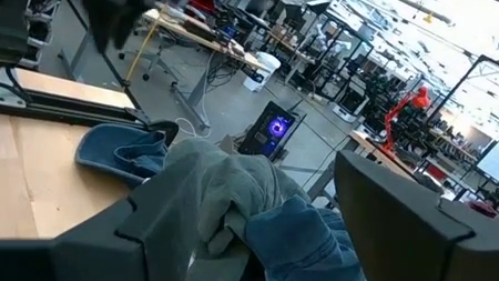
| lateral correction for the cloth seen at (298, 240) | Right |
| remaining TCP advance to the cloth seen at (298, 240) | 20 cm |
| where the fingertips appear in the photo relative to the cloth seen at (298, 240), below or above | Above |
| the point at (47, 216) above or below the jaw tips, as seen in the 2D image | Below |
